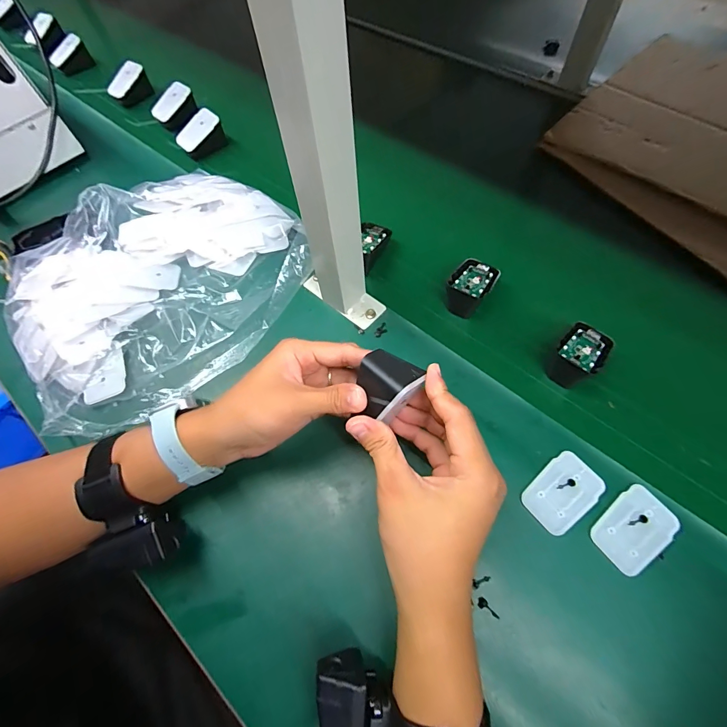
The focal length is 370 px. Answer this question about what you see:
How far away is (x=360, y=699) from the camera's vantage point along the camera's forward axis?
21.5cm

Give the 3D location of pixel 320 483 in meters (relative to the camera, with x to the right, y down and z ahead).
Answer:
(-0.040, 0.111, 0.343)

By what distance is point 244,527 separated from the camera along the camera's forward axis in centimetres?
33.2

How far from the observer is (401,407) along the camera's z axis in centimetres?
30.1

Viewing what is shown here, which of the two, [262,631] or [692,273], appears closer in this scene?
[262,631]

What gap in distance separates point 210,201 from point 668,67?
29.39 inches

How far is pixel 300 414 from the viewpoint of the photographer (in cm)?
26.5

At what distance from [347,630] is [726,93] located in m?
0.887

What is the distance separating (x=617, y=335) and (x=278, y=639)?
1.415 ft

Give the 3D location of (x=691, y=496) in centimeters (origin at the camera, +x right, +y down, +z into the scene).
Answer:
(28.8, 11.7, 32.7)

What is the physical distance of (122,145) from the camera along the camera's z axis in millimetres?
591

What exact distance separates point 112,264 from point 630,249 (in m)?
0.624

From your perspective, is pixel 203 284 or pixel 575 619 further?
pixel 203 284

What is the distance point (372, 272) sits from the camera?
0.459 m

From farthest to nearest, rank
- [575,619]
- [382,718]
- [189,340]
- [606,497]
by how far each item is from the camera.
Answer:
1. [189,340]
2. [606,497]
3. [575,619]
4. [382,718]

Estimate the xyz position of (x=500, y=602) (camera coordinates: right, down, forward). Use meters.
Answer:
(0.108, 0.189, 0.294)

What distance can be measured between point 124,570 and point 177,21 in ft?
7.718

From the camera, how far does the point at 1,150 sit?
0.506 m

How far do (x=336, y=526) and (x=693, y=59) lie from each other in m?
0.892

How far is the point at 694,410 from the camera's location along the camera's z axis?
1.192 feet

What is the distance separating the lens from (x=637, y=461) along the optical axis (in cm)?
34.4

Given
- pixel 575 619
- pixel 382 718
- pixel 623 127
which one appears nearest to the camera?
pixel 382 718

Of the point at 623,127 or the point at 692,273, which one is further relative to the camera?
the point at 623,127
